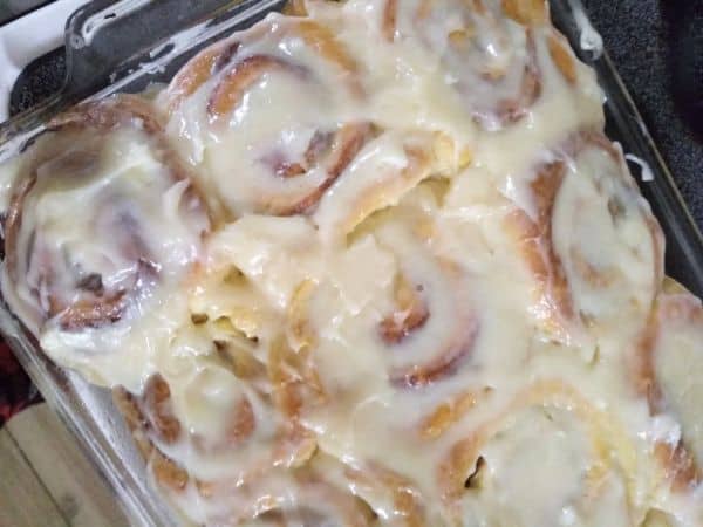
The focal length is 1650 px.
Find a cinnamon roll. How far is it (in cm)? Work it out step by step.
Pixel: (581, 238)
Edge pixels: (574, 135), (602, 324)
Size in the image = √((602 − 574)² + (324 − 135)²) = 191 px
True size ≈ 8.0 cm
Distance from the camera = focal length × true size / size in the image = 1650 × 8.0 / 191 = 69.1 cm
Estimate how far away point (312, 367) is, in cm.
66.8
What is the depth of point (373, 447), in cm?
66.5
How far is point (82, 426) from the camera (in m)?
0.693
